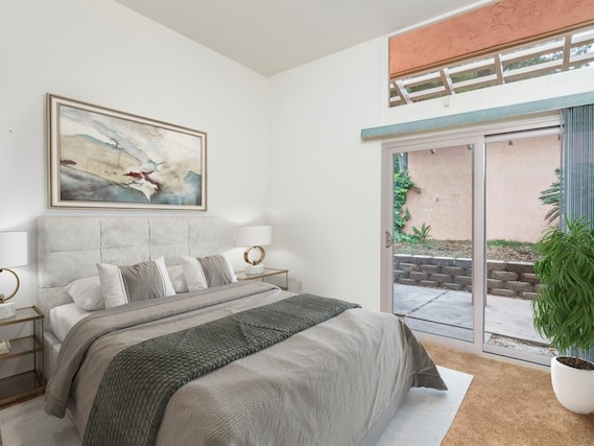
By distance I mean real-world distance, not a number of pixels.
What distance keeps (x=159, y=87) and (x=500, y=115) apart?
3.23 m

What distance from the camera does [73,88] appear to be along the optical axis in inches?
108

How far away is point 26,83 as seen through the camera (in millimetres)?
2501

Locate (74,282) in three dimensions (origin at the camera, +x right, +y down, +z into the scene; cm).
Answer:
(-173, 46, 255)

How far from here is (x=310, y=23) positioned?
3.38m

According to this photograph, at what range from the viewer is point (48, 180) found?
8.49 feet

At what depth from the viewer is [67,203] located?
2.67 metres

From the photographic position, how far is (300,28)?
3467 mm

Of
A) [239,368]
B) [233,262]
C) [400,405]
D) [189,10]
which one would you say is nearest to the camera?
[239,368]

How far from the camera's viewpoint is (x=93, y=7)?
9.33ft

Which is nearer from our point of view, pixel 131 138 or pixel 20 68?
pixel 20 68

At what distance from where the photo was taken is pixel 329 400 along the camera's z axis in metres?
1.51

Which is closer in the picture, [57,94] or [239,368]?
[239,368]

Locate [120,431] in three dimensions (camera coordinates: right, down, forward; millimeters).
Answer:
(-746, 882, 1385)

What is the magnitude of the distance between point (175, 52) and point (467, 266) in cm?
369

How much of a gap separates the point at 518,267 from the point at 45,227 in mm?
4018

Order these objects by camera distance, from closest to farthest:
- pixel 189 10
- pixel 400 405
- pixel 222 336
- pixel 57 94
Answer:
pixel 222 336, pixel 400 405, pixel 57 94, pixel 189 10

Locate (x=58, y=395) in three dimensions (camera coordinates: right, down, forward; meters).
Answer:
(-1.31, 0.95, 1.80)

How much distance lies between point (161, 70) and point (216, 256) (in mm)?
1985

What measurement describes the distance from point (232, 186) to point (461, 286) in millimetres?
2786

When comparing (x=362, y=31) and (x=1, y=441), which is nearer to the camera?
(x=1, y=441)

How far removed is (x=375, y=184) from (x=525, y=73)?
162 centimetres

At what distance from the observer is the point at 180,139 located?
3.50 m
